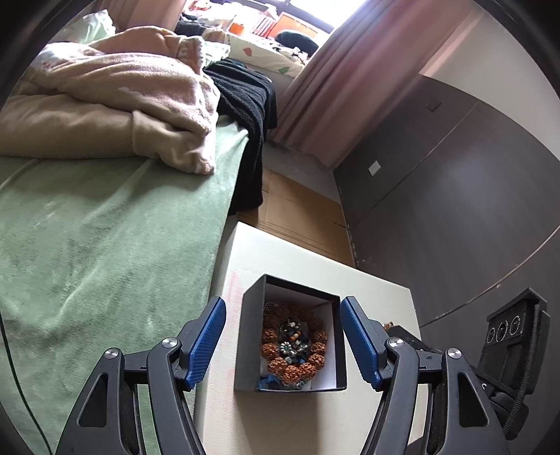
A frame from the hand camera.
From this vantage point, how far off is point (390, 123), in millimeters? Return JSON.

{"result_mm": 1202}

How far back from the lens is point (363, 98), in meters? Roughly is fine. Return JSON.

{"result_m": 1.16}

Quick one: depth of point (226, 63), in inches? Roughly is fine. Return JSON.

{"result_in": 29}

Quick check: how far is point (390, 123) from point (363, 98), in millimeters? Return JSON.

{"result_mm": 256}

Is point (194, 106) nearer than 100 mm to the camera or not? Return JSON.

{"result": false}

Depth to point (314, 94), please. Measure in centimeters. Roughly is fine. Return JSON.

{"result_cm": 118}

